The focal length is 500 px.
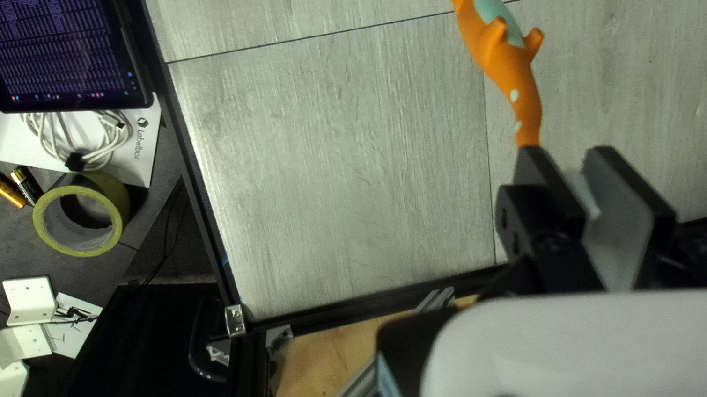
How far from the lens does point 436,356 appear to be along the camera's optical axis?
79 millimetres

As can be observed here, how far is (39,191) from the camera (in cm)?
64.9

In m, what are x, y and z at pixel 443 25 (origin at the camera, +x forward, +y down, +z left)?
(0.494, -0.173, -0.089)

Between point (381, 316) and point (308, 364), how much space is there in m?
0.119

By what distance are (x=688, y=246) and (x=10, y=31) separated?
59.2 centimetres

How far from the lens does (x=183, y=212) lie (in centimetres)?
69.4

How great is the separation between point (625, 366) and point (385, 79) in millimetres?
460

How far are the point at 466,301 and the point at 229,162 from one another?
324 millimetres

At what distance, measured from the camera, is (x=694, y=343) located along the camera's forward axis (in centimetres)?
7.5

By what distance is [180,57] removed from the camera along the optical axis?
476 millimetres

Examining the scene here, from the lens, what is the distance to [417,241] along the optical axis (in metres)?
0.592

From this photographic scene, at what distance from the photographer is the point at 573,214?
121mm

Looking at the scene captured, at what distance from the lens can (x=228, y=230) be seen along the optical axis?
0.554 meters

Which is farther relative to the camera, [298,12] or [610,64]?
[610,64]

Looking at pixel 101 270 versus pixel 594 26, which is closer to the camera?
pixel 594 26

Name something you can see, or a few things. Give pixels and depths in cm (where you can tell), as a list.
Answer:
- grey tabletop (335, 140): 52.8 cm
- orange toothbrush (498, 44)

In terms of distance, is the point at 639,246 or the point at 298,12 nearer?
the point at 639,246

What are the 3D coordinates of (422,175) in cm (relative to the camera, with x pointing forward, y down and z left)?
(55.9, -2.6, -7.6)
